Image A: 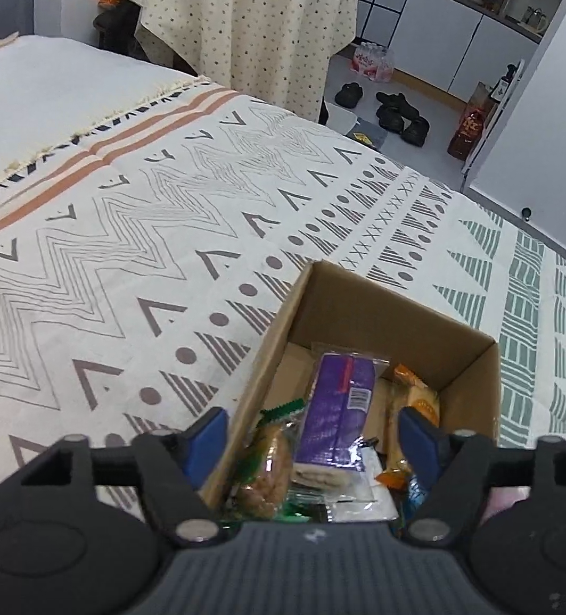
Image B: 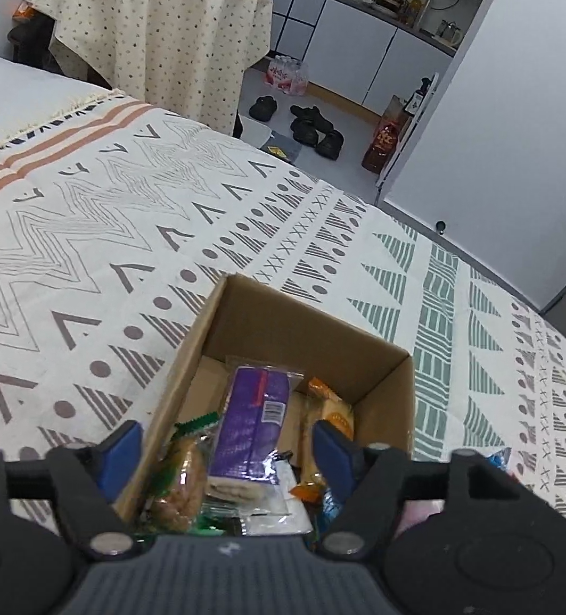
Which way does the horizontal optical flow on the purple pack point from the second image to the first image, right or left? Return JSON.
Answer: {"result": "right"}
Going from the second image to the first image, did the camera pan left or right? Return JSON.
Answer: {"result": "left"}
